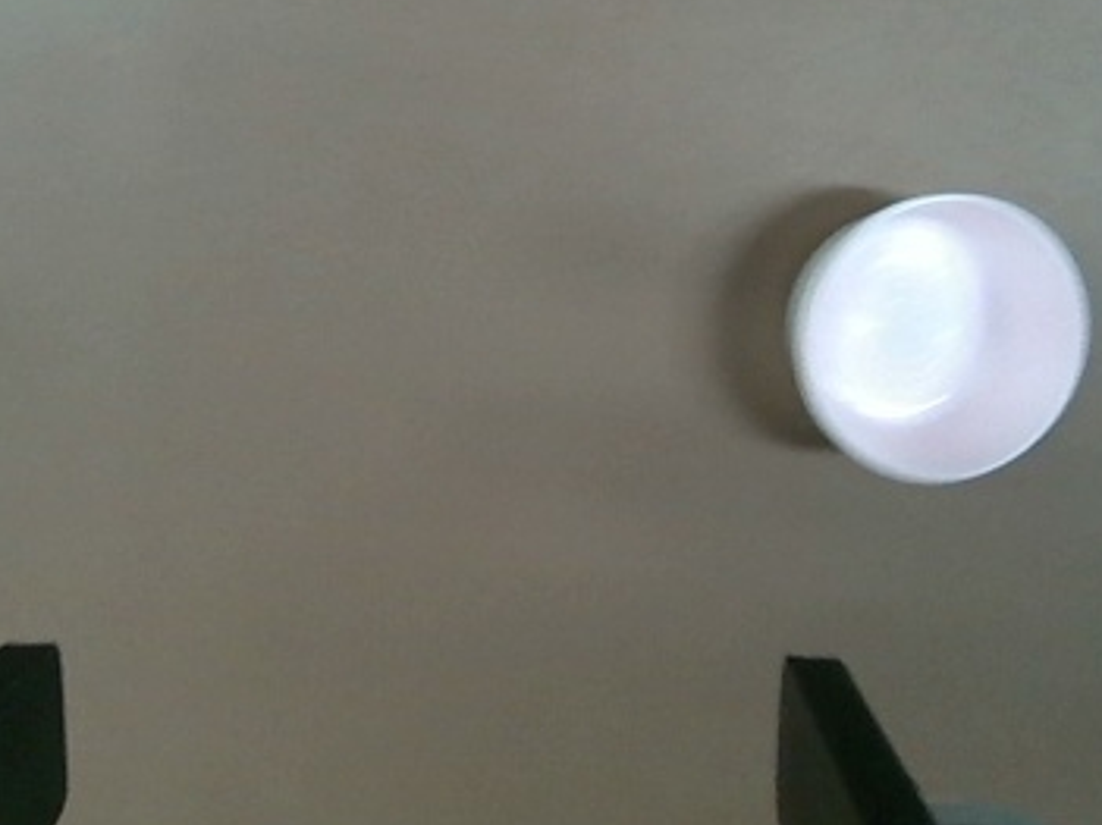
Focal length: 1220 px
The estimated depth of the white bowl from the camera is 53 centimetres.
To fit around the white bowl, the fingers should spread 12 centimetres.
